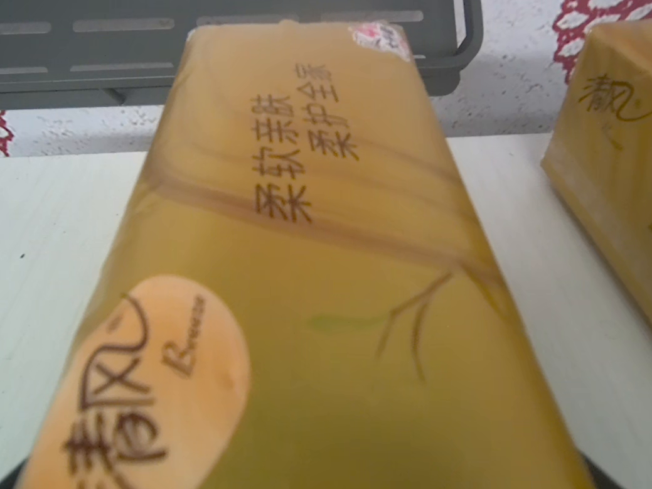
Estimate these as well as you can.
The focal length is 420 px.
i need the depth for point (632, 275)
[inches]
Roughly 6.1 in from the viewpoint.
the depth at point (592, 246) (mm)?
177 mm, roughly.
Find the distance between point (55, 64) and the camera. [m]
It's 0.281 m away.
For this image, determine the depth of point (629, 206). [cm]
Maybe 15.0 cm.
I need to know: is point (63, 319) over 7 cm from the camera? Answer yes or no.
Yes
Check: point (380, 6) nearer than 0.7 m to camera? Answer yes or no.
Yes
